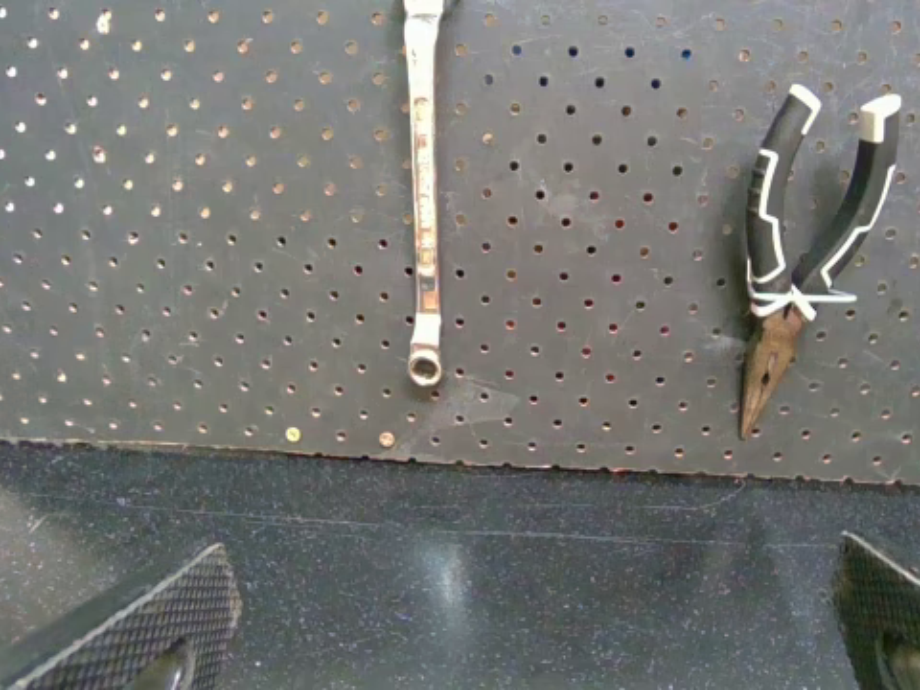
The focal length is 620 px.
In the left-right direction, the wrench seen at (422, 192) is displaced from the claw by 6 centimeters to the left.
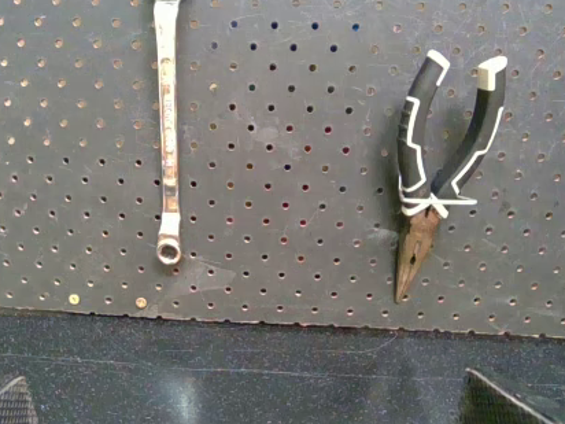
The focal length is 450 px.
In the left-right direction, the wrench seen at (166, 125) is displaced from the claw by 6 centimeters to the left.
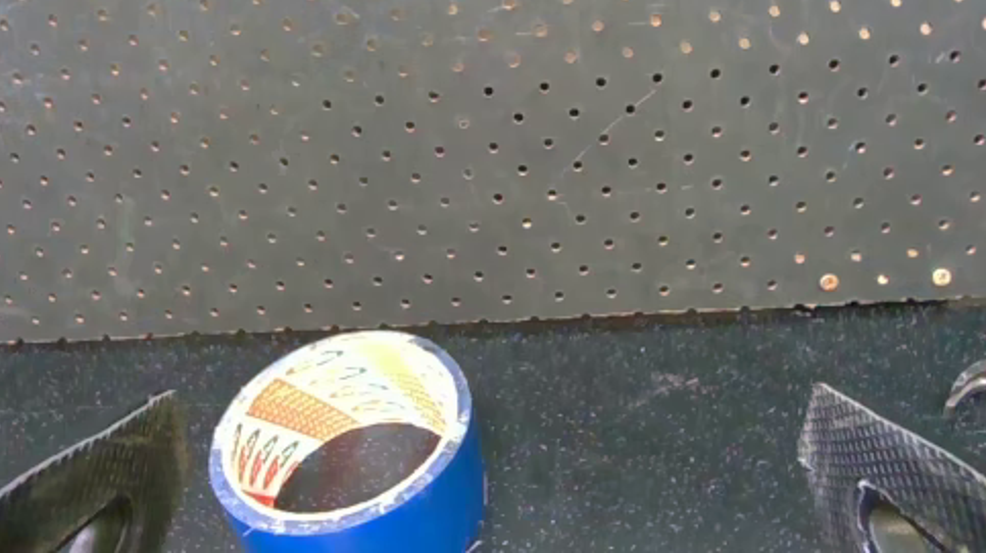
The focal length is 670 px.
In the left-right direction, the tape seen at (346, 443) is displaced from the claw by 7 centimeters to the left.
